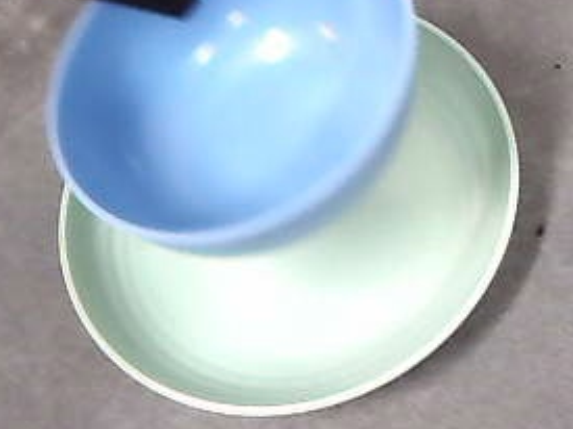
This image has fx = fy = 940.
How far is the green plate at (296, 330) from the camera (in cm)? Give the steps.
True size: about 18.7 cm
Edge pixels: (103, 346), (516, 148)
Apparent size = sqrt((516 - 103)^2 + (346 - 148)^2) = 458 px
Depth = focal length * true size / apparent size = 940 * 18.7 / 458 = 38.4 cm
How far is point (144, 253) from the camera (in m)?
0.42
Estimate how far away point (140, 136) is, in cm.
37.3
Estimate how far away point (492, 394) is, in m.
0.36
